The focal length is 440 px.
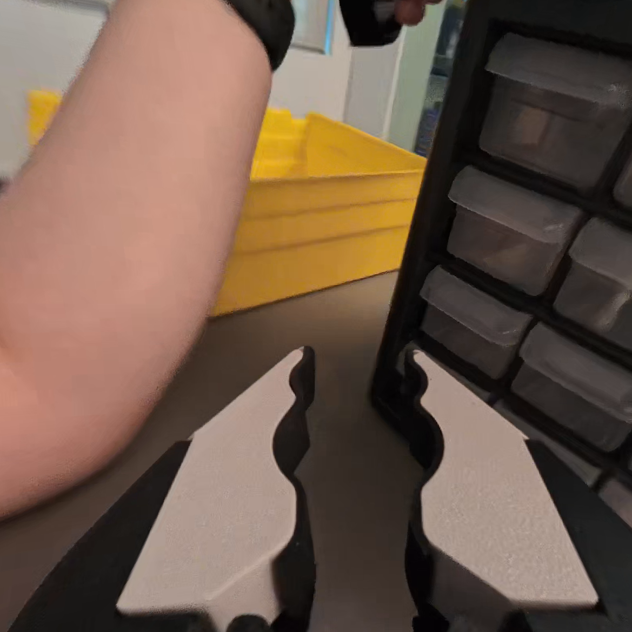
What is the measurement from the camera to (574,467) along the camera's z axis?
0.580ft

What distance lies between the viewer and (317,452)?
24.1cm

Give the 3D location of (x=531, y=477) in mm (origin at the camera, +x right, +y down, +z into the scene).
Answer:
(41, 31, 76)

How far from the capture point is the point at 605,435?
0.554ft

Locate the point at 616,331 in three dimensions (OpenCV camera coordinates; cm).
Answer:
(11.8, 0.6, 16.0)

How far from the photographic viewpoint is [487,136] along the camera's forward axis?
7.41 inches

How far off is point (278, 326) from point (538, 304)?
210 mm

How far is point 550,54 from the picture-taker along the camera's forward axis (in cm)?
15.8

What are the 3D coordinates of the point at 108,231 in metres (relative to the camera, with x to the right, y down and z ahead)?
(-0.079, -0.030, 0.188)

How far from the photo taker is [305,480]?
0.732 ft

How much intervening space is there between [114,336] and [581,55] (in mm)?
197

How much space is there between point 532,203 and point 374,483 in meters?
0.15

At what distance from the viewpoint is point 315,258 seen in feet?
1.25

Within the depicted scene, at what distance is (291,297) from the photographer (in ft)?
1.28

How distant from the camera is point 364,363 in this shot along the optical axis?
0.32 metres
